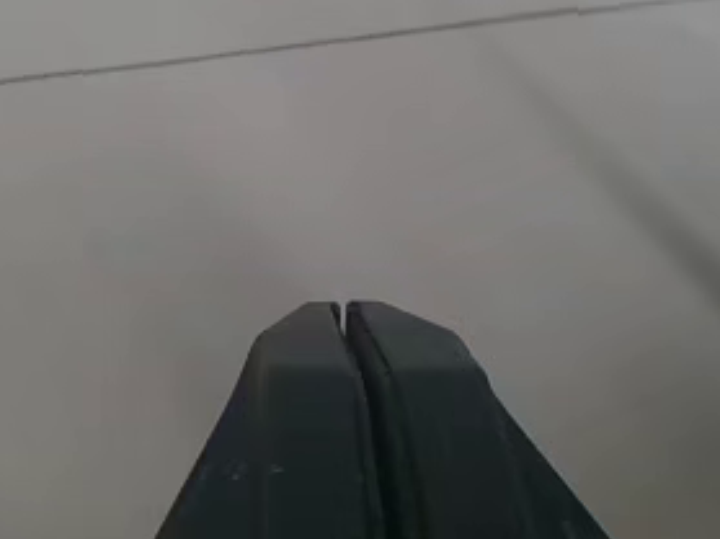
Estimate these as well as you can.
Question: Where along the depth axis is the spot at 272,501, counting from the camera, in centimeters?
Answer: 6.5

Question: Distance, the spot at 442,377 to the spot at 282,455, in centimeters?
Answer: 1.5

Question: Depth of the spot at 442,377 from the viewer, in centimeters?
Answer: 7.7

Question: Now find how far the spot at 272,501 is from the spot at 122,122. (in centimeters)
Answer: 14.9

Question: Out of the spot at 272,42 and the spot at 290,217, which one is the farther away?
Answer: spot at 272,42

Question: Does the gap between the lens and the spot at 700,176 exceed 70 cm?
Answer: No

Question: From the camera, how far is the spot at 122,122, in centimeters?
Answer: 20.1

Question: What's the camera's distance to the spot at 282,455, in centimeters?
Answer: 6.8

